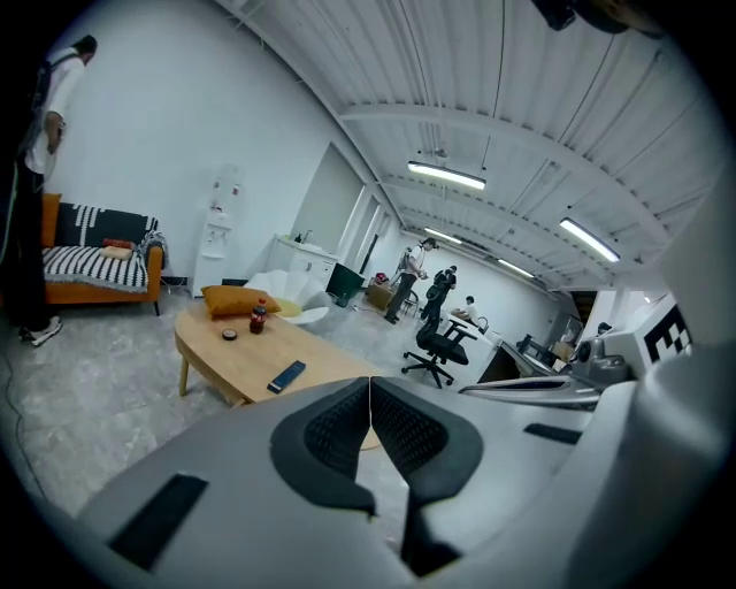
The distance of the surface at (492, 285) from the remote at (286, 375) is about 5.1 m.
The distance of the surface at (383, 163) from the surface at (365, 249) is about 2.2 m.
The distance of the surface at (469, 221) from the surface at (343, 175) is about 3.1 m.
The distance of the surface at (401, 293) from the surface at (317, 194) is about 2.3 m.
In this image, the depth of the remote at (286, 375) is roughly 0.5 m.
The surface at (317, 194) is at a depth of 2.5 m.
The surface at (492, 285) lies at roughly 4.1 m from the camera.
